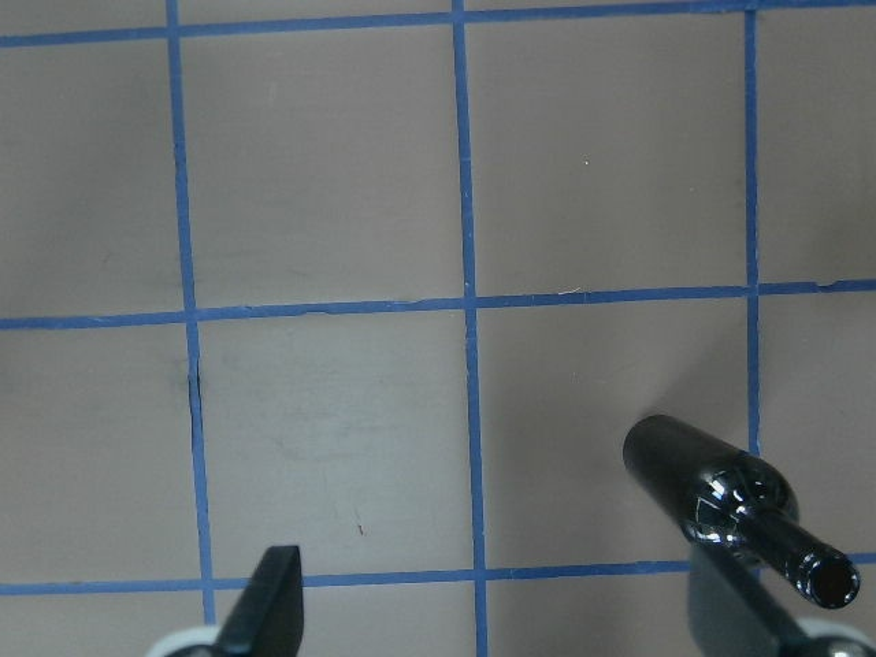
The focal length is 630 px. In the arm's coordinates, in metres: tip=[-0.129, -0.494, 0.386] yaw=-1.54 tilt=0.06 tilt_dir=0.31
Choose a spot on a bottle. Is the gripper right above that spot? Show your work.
Bottle: at (728, 498)
Where the gripper would land: (464, 376)
Offset right in the picture ≈ 0.153 m
Offset up in the picture ≈ -0.055 m
Picture right, in the arm's axes = (cos(yaw), sin(yaw)) = (cos(-1.54), sin(-1.54)) = (0.031, -1.000)
Picture up, in the arm's axes = (-sin(yaw), cos(yaw)) = (1.000, 0.031)
Move = offset right × picture right + offset up × picture up = 0.153 × (0.031, -1.000) + (-0.055) × (1.000, 0.031) = (-0.050, -0.155) m
New position = tip + move = (-0.129, -0.494) + (-0.050, -0.155) = (-0.179, -0.649) m
Distance to move = √((-0.050)² + (-0.155)²) = 0.163 m
Lined up (within 0.02 m)? 0.163 ≥ 0.02, so no
